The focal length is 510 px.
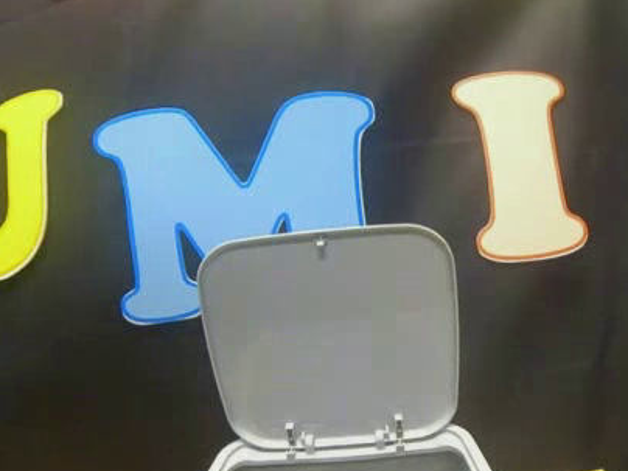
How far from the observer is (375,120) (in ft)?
2.020

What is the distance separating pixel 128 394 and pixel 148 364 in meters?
0.059

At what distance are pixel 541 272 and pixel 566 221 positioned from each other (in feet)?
0.289

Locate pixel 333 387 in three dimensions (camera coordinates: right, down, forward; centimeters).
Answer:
(1.4, 13.5, 37.6)

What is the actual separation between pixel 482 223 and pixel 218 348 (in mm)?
396

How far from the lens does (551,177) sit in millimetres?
615

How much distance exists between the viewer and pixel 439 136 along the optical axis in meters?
0.617

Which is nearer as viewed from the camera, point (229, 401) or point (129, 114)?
point (229, 401)

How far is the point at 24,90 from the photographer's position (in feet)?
2.002

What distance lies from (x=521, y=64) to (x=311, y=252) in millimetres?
483

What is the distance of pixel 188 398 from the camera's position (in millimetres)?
612

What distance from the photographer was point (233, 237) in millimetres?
607

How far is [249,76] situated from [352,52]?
137 mm

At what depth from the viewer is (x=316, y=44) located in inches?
24.38

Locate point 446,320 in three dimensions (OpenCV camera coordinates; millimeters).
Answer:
(99, 72, 356)

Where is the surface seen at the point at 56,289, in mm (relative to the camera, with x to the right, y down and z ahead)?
(-350, 71, 607)

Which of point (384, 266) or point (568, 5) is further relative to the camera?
point (568, 5)

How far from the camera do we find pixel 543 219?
61.5 centimetres

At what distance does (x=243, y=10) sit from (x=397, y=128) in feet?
0.941

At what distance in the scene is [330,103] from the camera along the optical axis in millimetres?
612

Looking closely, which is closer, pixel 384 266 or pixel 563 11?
pixel 384 266
